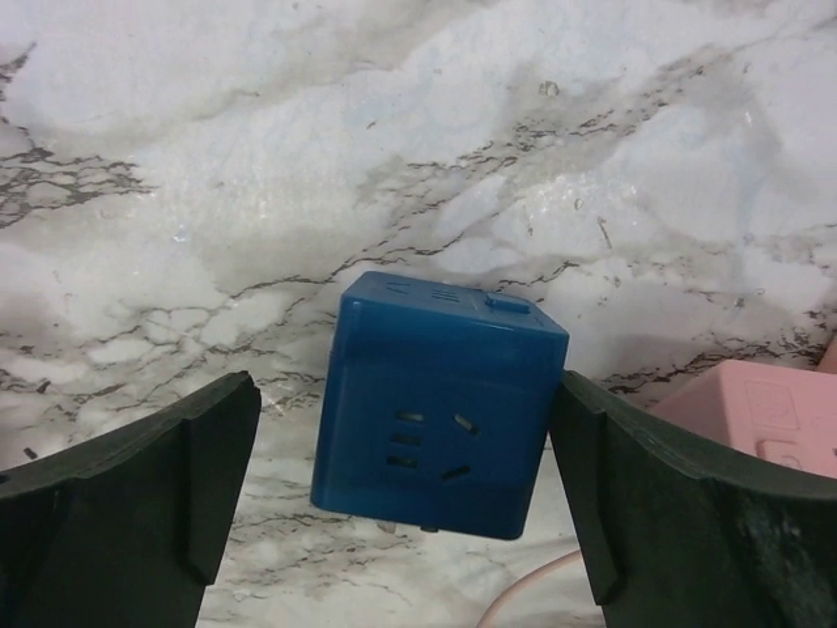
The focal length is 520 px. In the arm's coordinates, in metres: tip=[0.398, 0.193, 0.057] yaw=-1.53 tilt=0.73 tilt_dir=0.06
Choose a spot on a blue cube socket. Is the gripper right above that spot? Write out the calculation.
Blue cube socket: pixel (446, 372)
Spot straight below the gripper: (401, 384)
Gap right in the picture ≈ 0.012 m
Gap up in the picture ≈ 0.009 m
Picture right, in the arm's axes = (cos(yaw), sin(yaw)) = (cos(-1.53), sin(-1.53)) = (0.041, -0.999)
Picture up, in the arm's axes = (-sin(yaw), cos(yaw)) = (0.999, 0.041)
Move = gap right × picture right + gap up × picture up = 0.012 × (0.041, -0.999) + 0.009 × (0.999, 0.041) = (0.009, -0.012) m
Goal = tip + move = (0.398, 0.193) + (0.009, -0.012) = (0.407, 0.181) m
Distance to move = √(0.009² + (-0.012)²) = 0.015 m
Lined up (within 0.02 m)? 0.015 < 0.02, so yes
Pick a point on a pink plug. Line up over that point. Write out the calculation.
Pink plug: pixel (772, 412)
Spot straight below the gripper: (401, 384)
Gap right in the picture ≈ 0.099 m
Gap up in the picture ≈ -0.005 m
Picture right, in the arm's axes = (cos(yaw), sin(yaw)) = (cos(-1.53), sin(-1.53)) = (0.041, -0.999)
Picture up, in the arm's axes = (-sin(yaw), cos(yaw)) = (0.999, 0.041)
Move = gap right × picture right + gap up × picture up = 0.099 × (0.041, -0.999) + (-0.005) × (0.999, 0.041) = (-0.001, -0.099) m
Goal = tip + move = (0.398, 0.193) + (-0.001, -0.099) = (0.397, 0.094) m
Distance to move = √((-0.001)² + (-0.099)²) = 0.099 m
Lined up before moving (within 0.02 m)? 0.099 ≥ 0.02, so no
